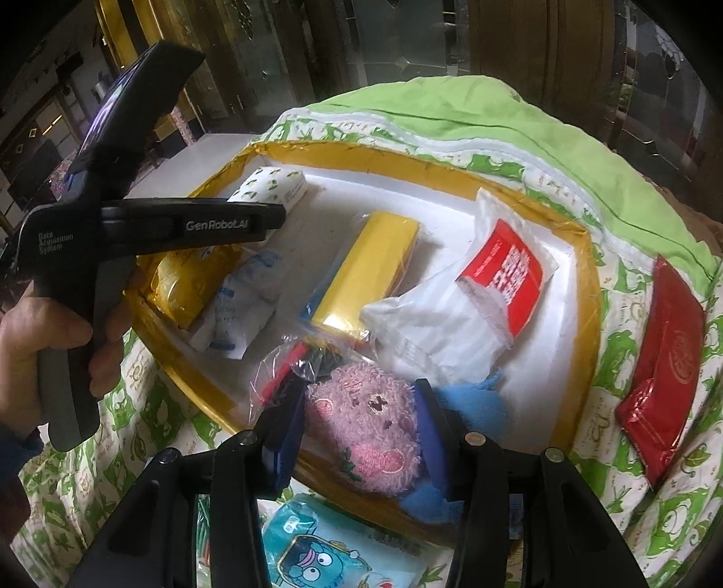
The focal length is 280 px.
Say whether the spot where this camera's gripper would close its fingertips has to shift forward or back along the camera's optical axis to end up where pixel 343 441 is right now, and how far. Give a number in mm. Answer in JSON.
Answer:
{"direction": "back", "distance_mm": 27}

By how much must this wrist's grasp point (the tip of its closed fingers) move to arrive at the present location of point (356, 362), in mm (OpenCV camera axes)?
(-1, -14, -5)

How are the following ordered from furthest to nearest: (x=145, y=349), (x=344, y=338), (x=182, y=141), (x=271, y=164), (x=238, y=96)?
(x=182, y=141) → (x=238, y=96) → (x=271, y=164) → (x=145, y=349) → (x=344, y=338)

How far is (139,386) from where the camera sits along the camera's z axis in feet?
0.532

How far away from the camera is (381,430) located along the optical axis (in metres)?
0.102

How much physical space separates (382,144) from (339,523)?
10.60 inches

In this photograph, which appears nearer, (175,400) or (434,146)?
(175,400)

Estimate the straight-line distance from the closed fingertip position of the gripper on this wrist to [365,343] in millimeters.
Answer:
22

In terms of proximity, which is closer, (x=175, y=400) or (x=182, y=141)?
(x=175, y=400)

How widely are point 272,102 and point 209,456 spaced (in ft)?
5.672

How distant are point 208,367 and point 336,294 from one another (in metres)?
0.097

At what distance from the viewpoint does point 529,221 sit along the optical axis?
15.5cm

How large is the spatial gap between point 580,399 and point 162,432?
0.241 metres

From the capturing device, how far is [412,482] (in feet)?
0.300

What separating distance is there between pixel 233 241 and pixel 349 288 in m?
0.065

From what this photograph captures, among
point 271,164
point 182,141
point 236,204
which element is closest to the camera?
point 236,204

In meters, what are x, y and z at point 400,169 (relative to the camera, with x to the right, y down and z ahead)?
(0.031, -0.105, 0.184)

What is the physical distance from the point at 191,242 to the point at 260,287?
60 mm

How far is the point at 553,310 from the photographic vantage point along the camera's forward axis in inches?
5.56

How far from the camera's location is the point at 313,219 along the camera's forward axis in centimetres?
20.8

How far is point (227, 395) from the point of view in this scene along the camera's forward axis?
148 millimetres

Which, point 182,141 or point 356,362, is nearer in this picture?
point 356,362

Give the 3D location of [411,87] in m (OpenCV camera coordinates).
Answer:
(0.060, -0.246, 0.226)

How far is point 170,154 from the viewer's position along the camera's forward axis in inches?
69.49

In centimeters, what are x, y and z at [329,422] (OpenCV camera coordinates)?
(-1.1, 4.5, 10.6)

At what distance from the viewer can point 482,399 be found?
0.107 metres

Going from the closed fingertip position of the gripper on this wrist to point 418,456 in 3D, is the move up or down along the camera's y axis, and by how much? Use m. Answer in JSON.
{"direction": "down", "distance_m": 0.020}
